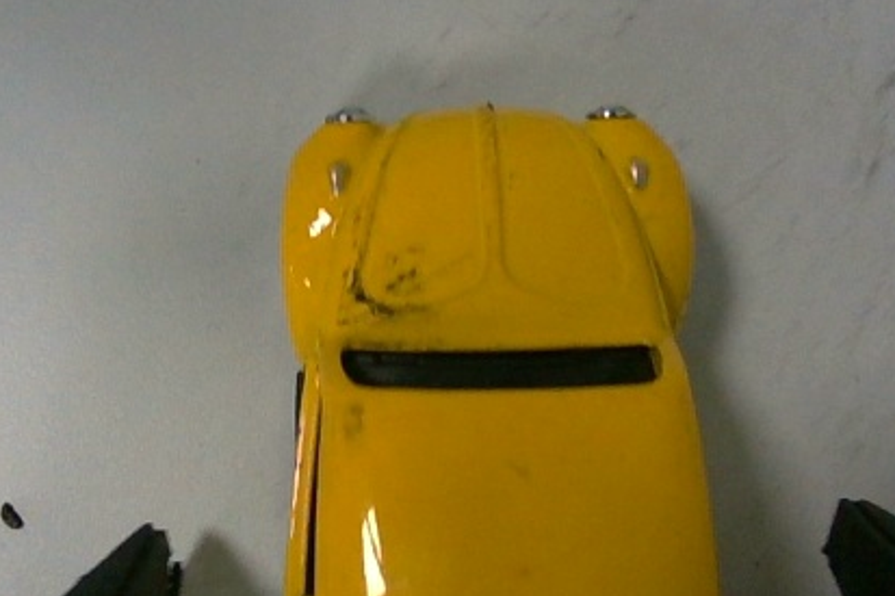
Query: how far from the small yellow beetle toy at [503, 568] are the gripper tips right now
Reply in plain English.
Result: Around 0.022 m to the small yellow beetle toy.
